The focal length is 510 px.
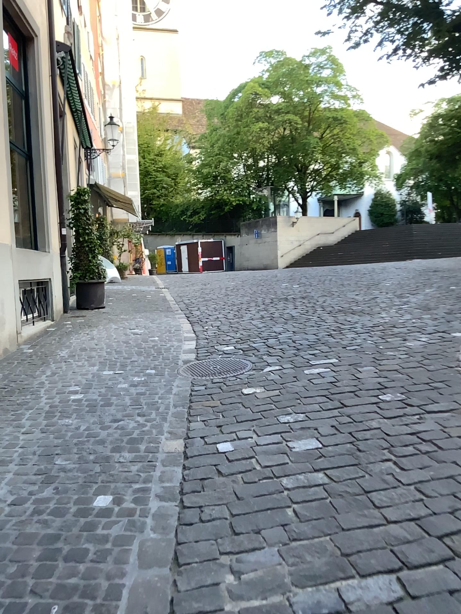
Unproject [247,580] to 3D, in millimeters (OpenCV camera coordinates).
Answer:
(65, 1017, 1855)

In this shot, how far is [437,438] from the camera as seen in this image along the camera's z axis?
298cm

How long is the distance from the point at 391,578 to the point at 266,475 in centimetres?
91

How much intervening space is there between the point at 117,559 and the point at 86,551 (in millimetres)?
142

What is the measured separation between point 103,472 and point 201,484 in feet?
1.81

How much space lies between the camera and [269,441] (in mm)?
3076

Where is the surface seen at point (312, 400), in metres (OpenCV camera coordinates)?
(0.61, 0.74, 3.76)

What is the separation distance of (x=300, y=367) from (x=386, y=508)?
243 centimetres

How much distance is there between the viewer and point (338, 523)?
86.1 inches

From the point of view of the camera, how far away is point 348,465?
270 cm

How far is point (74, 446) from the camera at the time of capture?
3076 mm

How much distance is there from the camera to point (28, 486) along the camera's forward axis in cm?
259

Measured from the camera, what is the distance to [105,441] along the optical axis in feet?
10.3

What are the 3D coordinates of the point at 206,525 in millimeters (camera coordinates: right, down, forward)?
(-100, 978, 2221)

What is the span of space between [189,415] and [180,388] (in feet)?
2.05

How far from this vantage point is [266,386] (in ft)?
13.7

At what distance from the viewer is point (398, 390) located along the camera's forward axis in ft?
12.6
